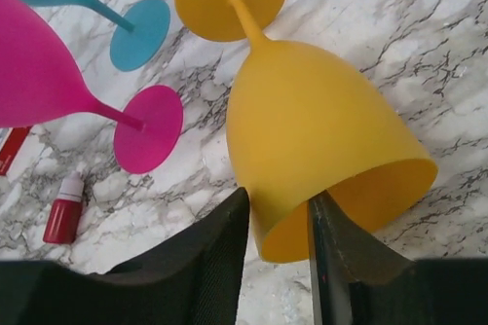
How much left-right adjustment before the fingers are lined up with the small red bottle? Answer in a sentence. The lateral move that lines the hand up with the small red bottle is 17.6 cm left.
What's the distance between the gripper's fingertips and the red-white box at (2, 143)? Answer in a sentence. The distance separating the red-white box from the fingertips is 36.8 cm.
How much does the wrist need to advance for the fingertips to be even with the small red bottle? Answer in a sentence. The approach-axis offset between the TCP and the small red bottle is 6.6 cm.
